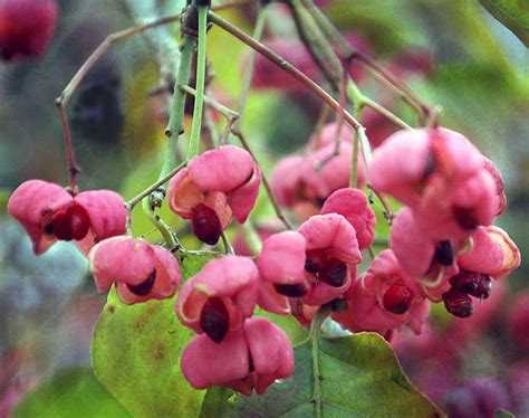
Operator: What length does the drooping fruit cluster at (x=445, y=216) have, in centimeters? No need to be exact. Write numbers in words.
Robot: two centimetres
